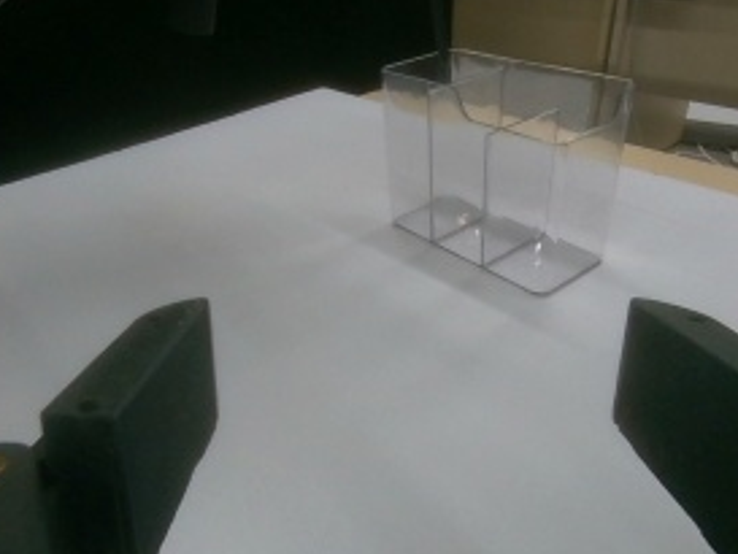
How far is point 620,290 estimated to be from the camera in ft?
1.037

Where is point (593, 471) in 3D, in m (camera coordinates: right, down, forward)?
(0.085, 0.074, 0.221)

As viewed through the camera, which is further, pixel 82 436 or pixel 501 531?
pixel 501 531

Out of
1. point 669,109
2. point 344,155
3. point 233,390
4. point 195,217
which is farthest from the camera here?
point 669,109

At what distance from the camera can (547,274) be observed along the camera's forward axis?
1.027ft

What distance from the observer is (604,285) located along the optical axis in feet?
1.056

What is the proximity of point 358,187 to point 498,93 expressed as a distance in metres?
0.136

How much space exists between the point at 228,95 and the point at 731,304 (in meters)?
0.862

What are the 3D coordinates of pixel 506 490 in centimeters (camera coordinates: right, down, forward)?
(5.1, 7.9, 21.6)

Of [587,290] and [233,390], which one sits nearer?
[233,390]

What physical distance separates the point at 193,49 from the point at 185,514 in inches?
33.43

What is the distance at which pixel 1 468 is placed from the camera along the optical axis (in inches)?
2.44

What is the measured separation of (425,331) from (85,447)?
24.3 centimetres

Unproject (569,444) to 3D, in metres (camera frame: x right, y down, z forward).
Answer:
(0.079, 0.067, 0.232)

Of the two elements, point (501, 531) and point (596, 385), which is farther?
point (596, 385)

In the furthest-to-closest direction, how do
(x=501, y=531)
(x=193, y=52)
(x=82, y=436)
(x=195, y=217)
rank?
1. (x=193, y=52)
2. (x=195, y=217)
3. (x=501, y=531)
4. (x=82, y=436)

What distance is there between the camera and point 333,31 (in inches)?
44.34

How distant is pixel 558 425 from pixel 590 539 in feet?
0.168

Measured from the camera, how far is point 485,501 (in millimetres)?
213

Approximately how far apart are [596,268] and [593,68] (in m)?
1.556

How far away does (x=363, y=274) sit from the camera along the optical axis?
0.347 metres

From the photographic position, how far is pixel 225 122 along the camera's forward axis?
59.8cm

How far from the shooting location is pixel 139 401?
69 millimetres
